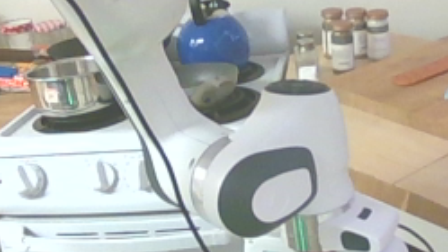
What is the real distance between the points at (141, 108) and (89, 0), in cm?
17.9
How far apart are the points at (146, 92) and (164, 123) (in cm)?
4.3
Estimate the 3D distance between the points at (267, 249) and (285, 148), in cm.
19.0
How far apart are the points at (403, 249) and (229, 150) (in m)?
0.228
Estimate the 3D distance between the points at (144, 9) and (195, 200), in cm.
21.9
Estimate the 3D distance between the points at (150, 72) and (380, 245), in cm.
28.8
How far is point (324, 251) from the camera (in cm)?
76.2
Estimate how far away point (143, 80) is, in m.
0.676
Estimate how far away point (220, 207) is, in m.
0.652
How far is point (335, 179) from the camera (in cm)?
72.9
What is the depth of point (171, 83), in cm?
70.5
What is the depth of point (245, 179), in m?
0.643
